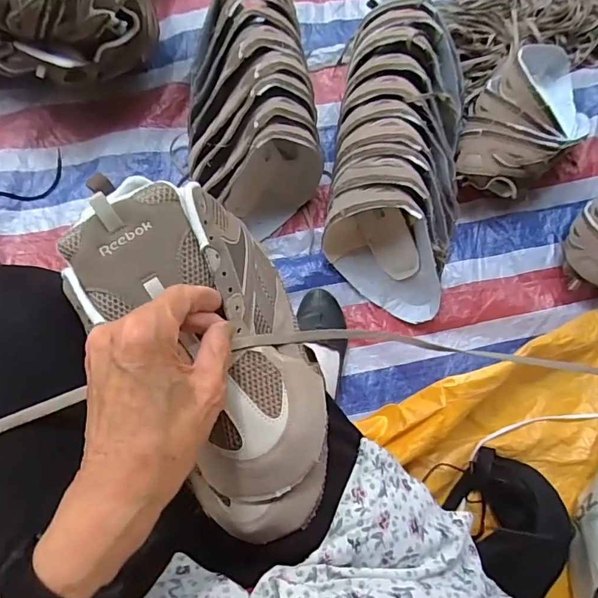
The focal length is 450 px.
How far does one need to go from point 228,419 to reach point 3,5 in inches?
28.39

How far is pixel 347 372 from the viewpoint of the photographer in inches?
31.07

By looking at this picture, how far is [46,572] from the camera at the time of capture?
0.656 feet

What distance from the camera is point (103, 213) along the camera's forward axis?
0.296m

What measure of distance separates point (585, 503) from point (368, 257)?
21.26 inches

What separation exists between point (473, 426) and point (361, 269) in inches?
13.54

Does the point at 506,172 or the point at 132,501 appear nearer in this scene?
the point at 132,501

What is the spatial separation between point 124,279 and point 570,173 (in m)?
0.918

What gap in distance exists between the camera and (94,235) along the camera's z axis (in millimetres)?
296

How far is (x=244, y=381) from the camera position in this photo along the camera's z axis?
0.975ft

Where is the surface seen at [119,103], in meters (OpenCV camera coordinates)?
(-0.345, -0.374, 0.877)

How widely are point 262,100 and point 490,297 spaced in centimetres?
52.0

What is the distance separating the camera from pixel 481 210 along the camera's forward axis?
32.72 inches

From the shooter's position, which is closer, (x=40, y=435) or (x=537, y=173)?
(x=40, y=435)

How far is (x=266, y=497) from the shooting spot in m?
0.290

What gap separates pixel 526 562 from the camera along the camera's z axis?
0.701 metres

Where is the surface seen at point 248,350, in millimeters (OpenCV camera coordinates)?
(-36, 37, 312)

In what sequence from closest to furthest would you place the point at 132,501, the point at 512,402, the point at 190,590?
the point at 132,501 < the point at 190,590 < the point at 512,402

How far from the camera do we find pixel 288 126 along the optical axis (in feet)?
2.333

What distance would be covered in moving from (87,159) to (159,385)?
2.510 ft

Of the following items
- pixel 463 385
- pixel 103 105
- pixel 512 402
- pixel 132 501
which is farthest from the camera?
pixel 103 105

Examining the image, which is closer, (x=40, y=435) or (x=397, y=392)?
(x=40, y=435)

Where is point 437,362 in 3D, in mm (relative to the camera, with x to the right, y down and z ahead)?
(247, 114, 789)
